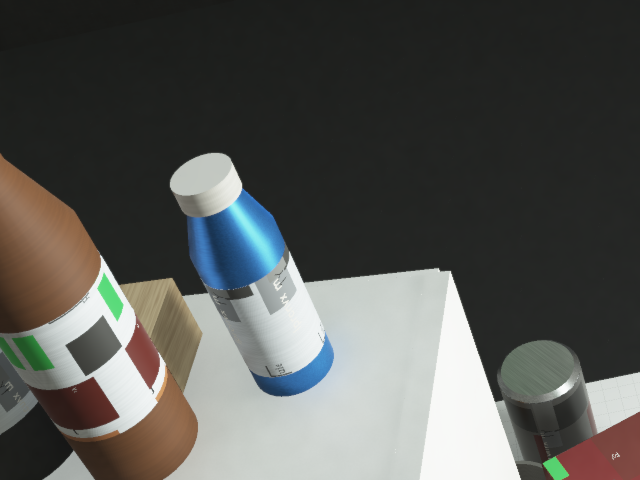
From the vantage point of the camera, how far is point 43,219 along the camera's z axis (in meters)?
0.471

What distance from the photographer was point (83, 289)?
48.6 cm

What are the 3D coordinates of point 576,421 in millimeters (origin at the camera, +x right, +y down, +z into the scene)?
(203, 144, 887)

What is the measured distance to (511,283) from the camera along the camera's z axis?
2171mm

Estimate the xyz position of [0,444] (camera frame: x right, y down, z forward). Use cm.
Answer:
(-15.9, 10.2, 55.7)

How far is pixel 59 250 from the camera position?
47.3 centimetres

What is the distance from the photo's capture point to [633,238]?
215.7cm

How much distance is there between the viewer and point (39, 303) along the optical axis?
47.4 cm

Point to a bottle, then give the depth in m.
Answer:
(251, 278), 0.517 m

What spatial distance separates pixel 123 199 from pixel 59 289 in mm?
2410

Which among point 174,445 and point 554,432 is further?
point 554,432

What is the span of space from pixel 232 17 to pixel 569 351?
2705mm

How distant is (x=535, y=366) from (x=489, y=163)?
162.6cm

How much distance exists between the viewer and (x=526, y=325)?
2075mm

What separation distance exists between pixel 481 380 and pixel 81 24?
3.265m

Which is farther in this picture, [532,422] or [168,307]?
[532,422]

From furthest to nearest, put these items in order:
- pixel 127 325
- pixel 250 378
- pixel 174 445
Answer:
pixel 250 378 > pixel 174 445 > pixel 127 325

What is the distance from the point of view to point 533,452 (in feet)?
2.992
